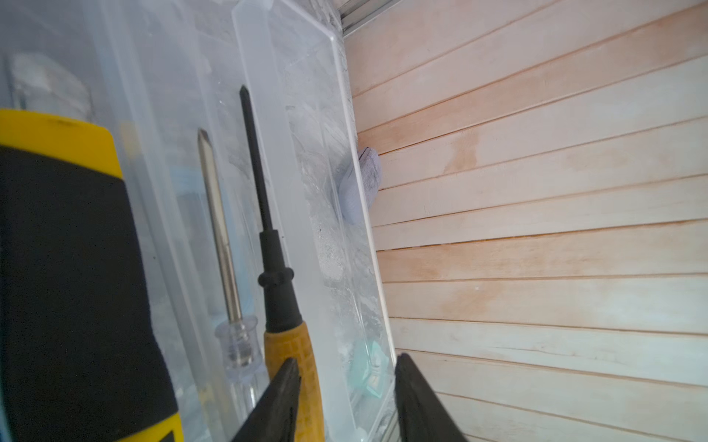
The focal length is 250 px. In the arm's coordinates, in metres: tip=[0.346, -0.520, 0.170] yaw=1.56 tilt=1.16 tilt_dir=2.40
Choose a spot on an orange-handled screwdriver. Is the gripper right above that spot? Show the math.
Orange-handled screwdriver: at (277, 298)
Where the gripper would land: (258, 358)
Gap right in the picture: about -0.007 m, after correcting for the viewing angle (in raw pixels, the point is right of the landing spot)
Gap up in the picture: about 0.025 m
Picture right, in the arm's axes = (cos(yaw), sin(yaw)) = (cos(1.56), sin(1.56)) = (0.011, 1.000)
Picture up, in the arm's axes = (-sin(yaw), cos(yaw)) = (-1.000, 0.011)
Move = gap right * picture right + gap up * picture up = -0.007 * (0.011, 1.000) + 0.025 * (-1.000, 0.011) = (-0.025, -0.007) m
Target = tip + move = (0.346, -0.520) + (-0.025, -0.007) = (0.321, -0.527) m
Length of the move = sqrt((-0.025)^2 + (-0.007)^2) = 0.026 m
Lined up (within 0.02 m)? 0.026 >= 0.02, so no
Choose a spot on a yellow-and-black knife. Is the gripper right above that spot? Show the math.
Yellow-and-black knife: at (65, 268)
Where the gripper would land: (258, 358)
Gap right in the picture: about -0.068 m
Gap up in the picture: about 0.033 m
Picture right, in the arm's axes = (cos(yaw), sin(yaw)) = (cos(1.56), sin(1.56)) = (0.011, 1.000)
Picture up, in the arm's axes = (-sin(yaw), cos(yaw)) = (-1.000, 0.011)
Move = gap right * picture right + gap up * picture up = -0.068 * (0.011, 1.000) + 0.033 * (-1.000, 0.011) = (-0.034, -0.068) m
Target = tip + move = (0.346, -0.520) + (-0.034, -0.068) = (0.312, -0.588) m
Length of the move = sqrt((-0.034)^2 + (-0.068)^2) = 0.076 m
Lined up (within 0.02 m)? 0.076 >= 0.02, so no
